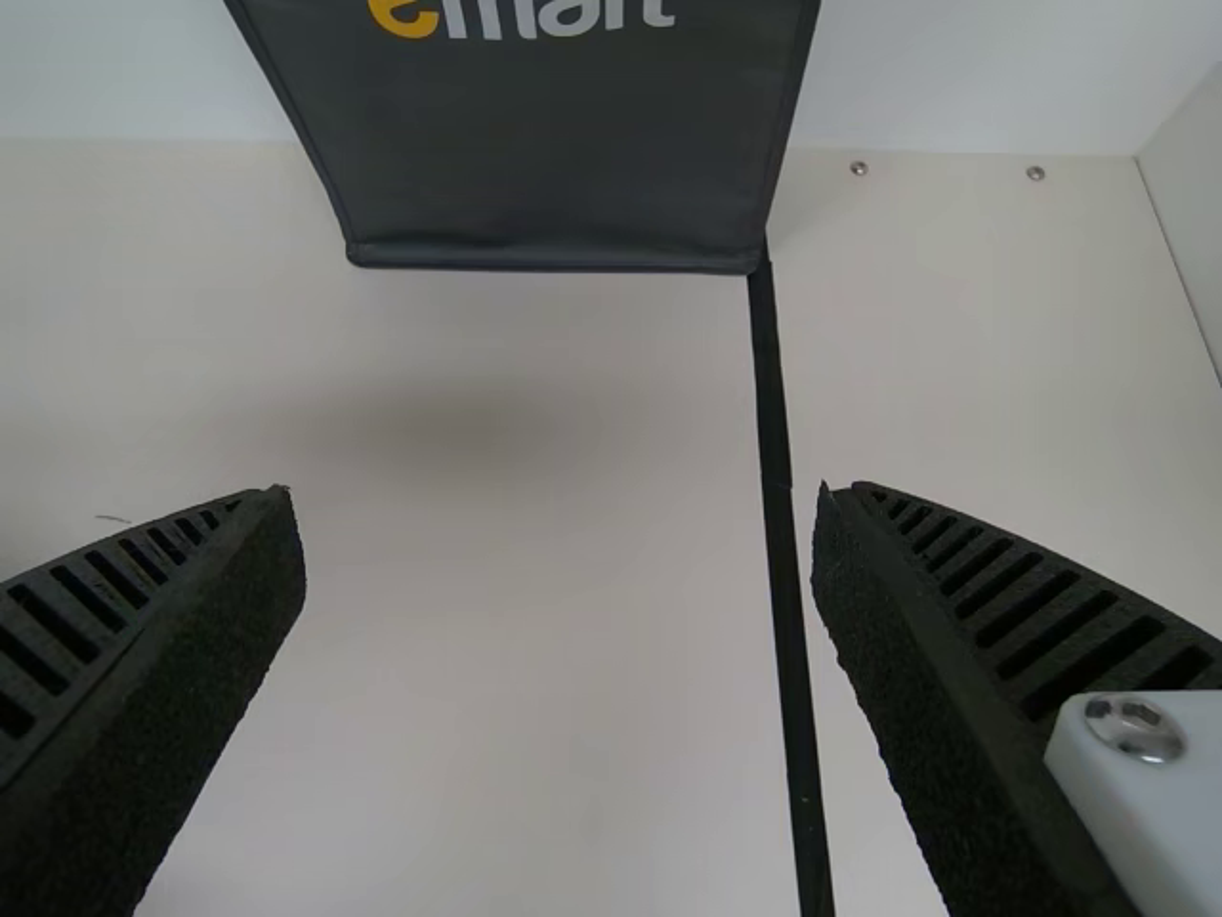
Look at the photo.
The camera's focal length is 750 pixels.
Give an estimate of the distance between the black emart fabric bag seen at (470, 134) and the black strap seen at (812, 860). approx 0.438 m
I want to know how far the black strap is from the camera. Maybe 0.382 m.
